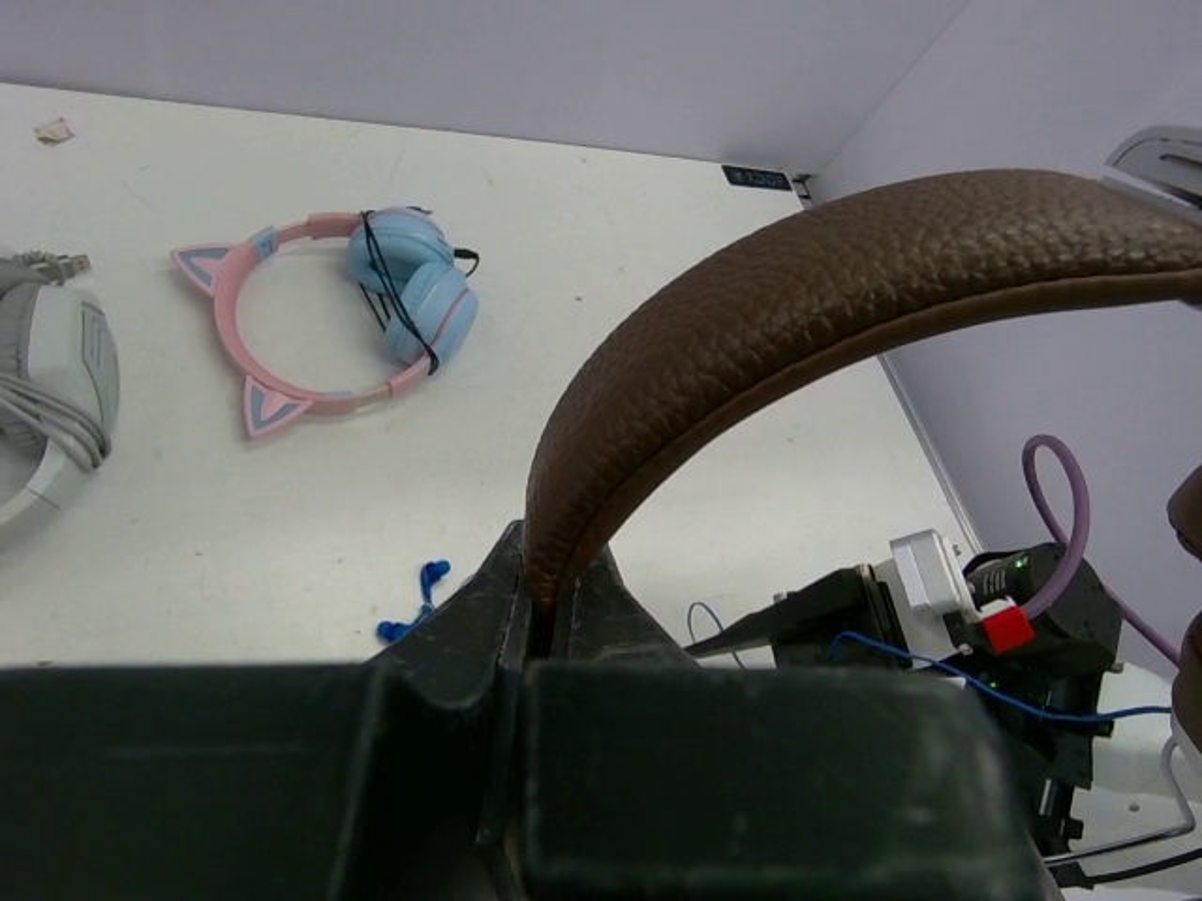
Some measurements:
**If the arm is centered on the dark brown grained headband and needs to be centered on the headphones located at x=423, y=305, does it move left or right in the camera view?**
Left.

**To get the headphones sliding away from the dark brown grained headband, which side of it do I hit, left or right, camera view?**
Right.

